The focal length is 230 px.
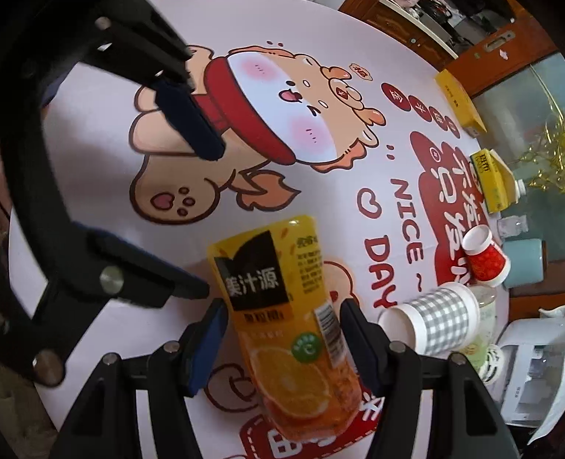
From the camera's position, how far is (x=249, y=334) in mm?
97

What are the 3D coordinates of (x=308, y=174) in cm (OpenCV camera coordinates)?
(2.1, -4.6, 18.1)

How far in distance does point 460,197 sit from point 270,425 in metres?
0.400

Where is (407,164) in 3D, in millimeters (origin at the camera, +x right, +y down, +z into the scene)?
(151, -81, 236)

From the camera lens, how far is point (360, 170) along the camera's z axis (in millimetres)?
203

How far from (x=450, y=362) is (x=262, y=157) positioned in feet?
0.572

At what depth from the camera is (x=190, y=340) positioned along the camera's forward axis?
7.6cm

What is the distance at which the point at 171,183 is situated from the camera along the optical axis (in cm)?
14.3

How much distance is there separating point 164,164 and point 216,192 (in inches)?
1.80

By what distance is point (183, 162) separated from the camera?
0.149m

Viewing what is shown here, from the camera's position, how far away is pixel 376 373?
0.062 m

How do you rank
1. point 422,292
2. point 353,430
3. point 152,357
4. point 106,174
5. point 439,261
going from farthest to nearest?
point 439,261 > point 422,292 > point 353,430 > point 106,174 > point 152,357

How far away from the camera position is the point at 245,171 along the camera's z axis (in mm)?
163

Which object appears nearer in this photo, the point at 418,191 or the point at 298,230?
the point at 298,230

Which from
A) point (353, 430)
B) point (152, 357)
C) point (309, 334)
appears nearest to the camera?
point (152, 357)

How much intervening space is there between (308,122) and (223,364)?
0.698 feet

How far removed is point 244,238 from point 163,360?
0.197 ft

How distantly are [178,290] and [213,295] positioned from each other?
0.069 m

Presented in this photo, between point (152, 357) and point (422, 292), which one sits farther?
point (422, 292)

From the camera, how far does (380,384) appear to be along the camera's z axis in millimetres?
58

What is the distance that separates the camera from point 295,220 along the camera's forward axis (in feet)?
0.329

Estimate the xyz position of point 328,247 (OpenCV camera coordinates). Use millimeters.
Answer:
(36, 14, 174)

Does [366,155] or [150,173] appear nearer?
[150,173]
